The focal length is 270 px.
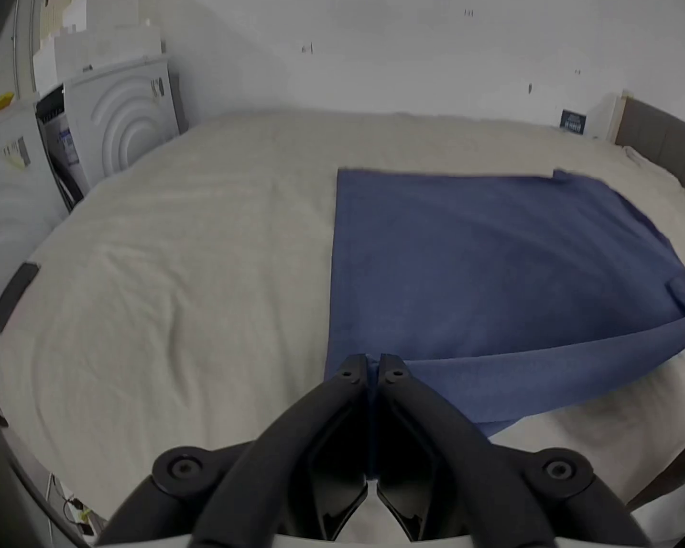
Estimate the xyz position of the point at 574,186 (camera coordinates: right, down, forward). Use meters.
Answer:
(0.480, -0.168, 0.401)

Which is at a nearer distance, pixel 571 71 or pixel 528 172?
pixel 528 172

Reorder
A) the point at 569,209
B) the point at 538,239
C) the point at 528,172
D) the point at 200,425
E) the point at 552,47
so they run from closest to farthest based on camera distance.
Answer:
1. the point at 200,425
2. the point at 538,239
3. the point at 569,209
4. the point at 528,172
5. the point at 552,47

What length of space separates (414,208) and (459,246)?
9.7cm

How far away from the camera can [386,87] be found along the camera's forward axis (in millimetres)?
908

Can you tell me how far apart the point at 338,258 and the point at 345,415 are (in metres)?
0.238

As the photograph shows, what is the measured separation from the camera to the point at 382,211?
14.64 inches

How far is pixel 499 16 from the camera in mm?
611

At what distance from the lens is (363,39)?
30.53 inches

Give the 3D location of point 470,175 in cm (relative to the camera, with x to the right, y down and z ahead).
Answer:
(23.9, -18.1, 44.6)

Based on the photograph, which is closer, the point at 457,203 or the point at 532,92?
the point at 457,203

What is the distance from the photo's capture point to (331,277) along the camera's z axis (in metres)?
0.289

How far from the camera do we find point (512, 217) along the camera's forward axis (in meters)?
0.349

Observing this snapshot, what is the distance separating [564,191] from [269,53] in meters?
1.135

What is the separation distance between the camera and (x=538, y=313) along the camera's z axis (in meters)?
0.239

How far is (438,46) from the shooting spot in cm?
75.8

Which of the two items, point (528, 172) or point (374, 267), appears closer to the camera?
point (374, 267)

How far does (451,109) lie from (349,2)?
0.623 meters

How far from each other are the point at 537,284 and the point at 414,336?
0.169 metres

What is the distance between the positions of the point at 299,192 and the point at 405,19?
923mm

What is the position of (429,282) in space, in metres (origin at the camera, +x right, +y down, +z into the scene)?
(0.092, 0.010, 0.280)

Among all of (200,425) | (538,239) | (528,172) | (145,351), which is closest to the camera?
(200,425)

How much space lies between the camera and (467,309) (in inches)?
9.94
